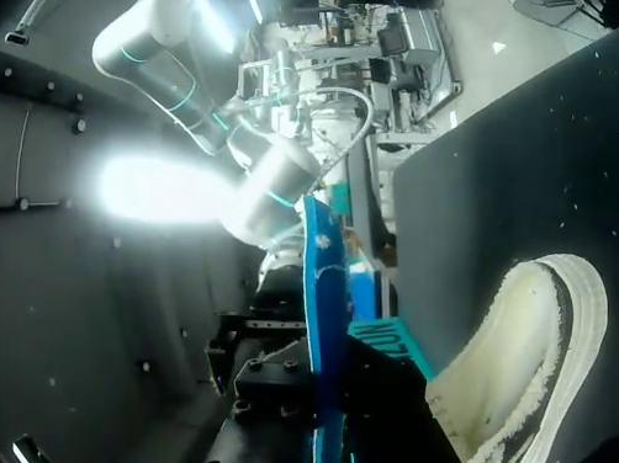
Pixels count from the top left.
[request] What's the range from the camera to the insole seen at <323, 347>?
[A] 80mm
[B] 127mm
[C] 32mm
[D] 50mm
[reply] A
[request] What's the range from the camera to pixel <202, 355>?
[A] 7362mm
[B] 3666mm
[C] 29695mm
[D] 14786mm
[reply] B
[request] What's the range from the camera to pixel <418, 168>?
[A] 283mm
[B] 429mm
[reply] B
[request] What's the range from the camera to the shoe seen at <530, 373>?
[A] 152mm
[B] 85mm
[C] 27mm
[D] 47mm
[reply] B
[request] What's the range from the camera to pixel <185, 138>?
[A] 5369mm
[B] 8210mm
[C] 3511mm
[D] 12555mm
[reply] C
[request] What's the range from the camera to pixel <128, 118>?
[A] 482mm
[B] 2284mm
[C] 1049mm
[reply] B
